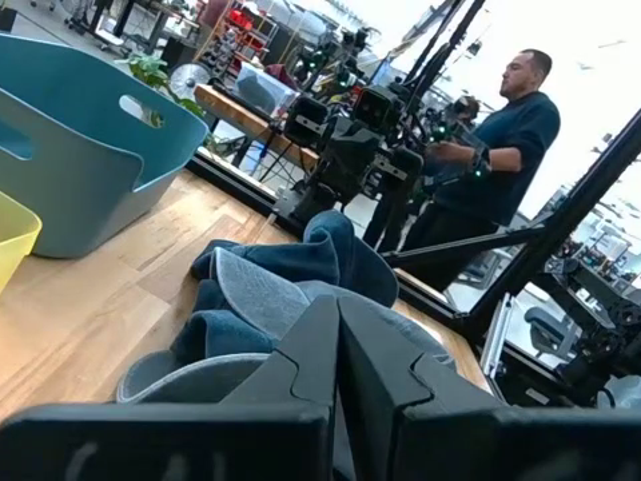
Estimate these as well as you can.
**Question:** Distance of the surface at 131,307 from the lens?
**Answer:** around 335 mm

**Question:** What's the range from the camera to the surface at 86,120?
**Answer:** around 540 mm

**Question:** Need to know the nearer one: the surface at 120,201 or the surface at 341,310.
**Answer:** the surface at 341,310

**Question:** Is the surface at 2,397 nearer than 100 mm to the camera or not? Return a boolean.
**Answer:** false

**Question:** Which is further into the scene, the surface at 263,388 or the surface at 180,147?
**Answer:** the surface at 180,147

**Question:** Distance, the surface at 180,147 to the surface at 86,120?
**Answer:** around 130 mm

